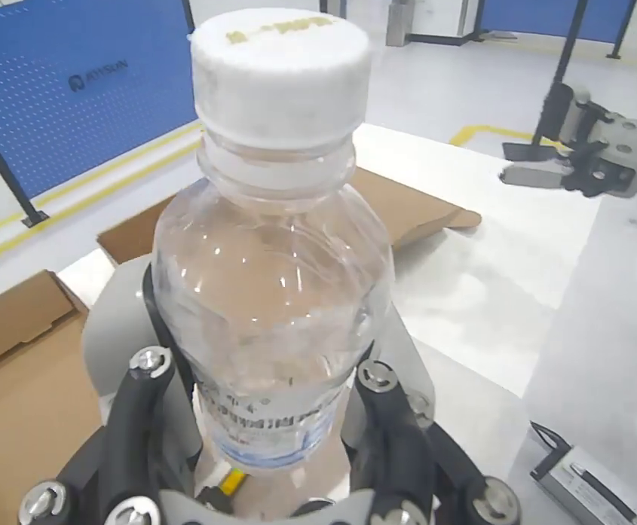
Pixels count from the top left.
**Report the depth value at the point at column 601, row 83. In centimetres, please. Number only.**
300.1

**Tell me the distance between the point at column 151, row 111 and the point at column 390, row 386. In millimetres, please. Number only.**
2844

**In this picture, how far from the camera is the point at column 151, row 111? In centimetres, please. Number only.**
243.0

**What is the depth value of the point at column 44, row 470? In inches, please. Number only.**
11.9

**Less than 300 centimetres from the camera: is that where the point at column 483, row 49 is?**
nope

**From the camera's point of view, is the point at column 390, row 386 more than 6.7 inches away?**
nope

